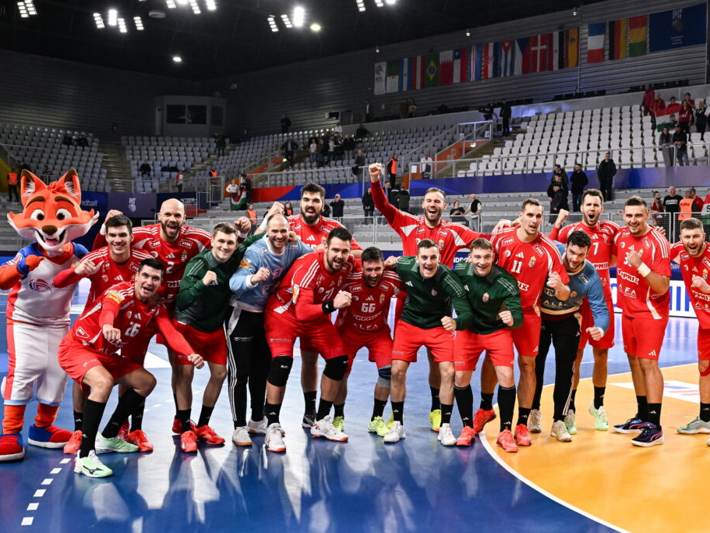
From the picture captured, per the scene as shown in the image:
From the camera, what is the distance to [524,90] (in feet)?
102

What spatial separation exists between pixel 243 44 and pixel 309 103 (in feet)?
15.5

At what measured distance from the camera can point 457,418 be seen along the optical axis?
7431 mm

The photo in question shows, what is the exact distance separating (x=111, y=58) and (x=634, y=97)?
26092mm

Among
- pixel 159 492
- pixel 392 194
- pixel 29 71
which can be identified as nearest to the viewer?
pixel 159 492

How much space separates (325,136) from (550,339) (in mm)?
27143

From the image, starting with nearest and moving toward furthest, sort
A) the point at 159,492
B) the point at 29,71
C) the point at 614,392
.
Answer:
1. the point at 159,492
2. the point at 614,392
3. the point at 29,71

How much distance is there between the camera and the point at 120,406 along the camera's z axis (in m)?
6.01

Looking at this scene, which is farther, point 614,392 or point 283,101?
point 283,101

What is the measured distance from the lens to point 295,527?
4.58 meters

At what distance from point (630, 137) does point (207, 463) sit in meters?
20.8

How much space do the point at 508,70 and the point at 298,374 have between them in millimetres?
24693

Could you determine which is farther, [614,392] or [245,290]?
[614,392]

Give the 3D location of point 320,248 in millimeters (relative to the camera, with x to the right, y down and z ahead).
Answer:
(-298, -156, 6521)

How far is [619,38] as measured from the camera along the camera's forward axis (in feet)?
92.6

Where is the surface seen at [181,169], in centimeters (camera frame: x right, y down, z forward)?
(-865, -483, 3757)

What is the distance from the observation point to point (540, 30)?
30.3m

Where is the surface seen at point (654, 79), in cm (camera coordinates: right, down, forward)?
(1108, -690, 2755)

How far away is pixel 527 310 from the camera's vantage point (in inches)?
261

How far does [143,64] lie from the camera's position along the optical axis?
39799 mm

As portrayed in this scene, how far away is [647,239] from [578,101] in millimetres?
22586

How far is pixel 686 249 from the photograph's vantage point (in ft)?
22.6
